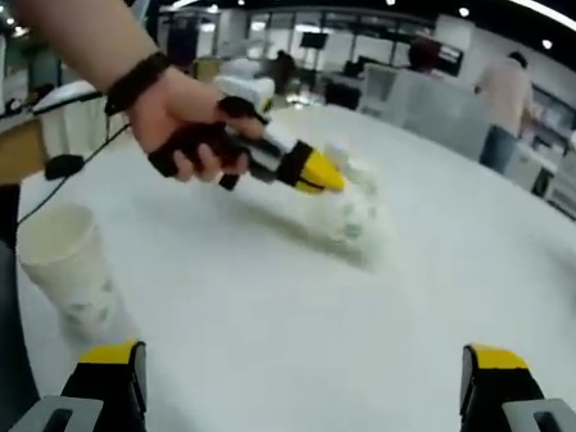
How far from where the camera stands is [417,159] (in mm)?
686

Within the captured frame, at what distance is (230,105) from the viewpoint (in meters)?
0.221

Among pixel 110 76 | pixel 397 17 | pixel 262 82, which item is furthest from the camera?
pixel 397 17

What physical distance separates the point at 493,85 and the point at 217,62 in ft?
15.081

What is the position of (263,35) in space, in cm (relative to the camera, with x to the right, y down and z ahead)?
(-60.2, -416.4, 526.2)

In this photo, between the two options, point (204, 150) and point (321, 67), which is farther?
point (321, 67)

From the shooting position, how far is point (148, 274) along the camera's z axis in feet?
0.815

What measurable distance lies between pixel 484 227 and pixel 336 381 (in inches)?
16.82

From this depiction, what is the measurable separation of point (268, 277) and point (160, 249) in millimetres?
127

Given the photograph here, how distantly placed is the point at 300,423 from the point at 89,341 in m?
0.188

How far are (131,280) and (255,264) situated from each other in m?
0.134

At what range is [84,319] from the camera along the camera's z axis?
170 millimetres

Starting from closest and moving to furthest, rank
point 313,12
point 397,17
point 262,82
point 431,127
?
point 262,82
point 431,127
point 397,17
point 313,12

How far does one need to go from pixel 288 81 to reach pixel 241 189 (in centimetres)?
584.0

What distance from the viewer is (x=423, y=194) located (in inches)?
19.51

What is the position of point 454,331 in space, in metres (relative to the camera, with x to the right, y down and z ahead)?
(0.173, 0.119, 0.227)

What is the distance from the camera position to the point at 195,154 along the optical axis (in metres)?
0.253

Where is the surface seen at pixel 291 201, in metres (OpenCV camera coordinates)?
(0.006, -0.021, 0.400)

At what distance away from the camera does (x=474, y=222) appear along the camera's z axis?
43.2 centimetres

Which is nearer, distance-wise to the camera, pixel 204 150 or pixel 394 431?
pixel 394 431

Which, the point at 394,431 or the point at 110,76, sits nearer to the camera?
the point at 394,431

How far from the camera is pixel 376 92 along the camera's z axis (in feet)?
6.442

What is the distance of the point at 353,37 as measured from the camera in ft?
15.998
